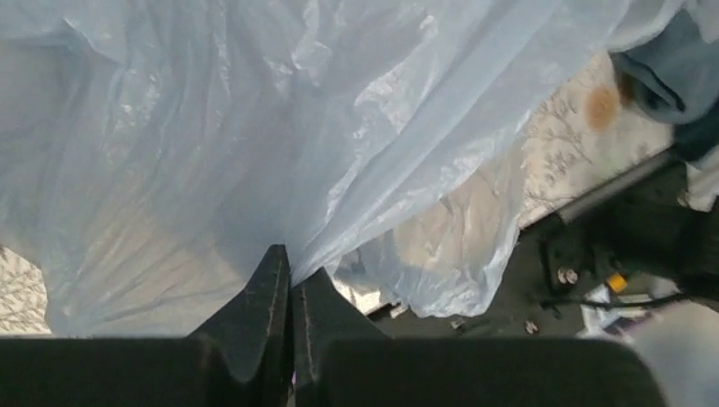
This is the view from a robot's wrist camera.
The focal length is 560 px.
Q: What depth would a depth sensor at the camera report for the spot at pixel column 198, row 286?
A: Around 16.2 cm.
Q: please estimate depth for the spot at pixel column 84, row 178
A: Around 16.8 cm.
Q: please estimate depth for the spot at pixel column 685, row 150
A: Around 55.5 cm.
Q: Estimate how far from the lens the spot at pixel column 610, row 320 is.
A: Around 54.8 cm.
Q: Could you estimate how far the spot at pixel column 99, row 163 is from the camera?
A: Around 16.7 cm.
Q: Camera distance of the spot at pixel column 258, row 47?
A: Around 15.8 cm.
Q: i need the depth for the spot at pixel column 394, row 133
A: Around 15.6 cm.
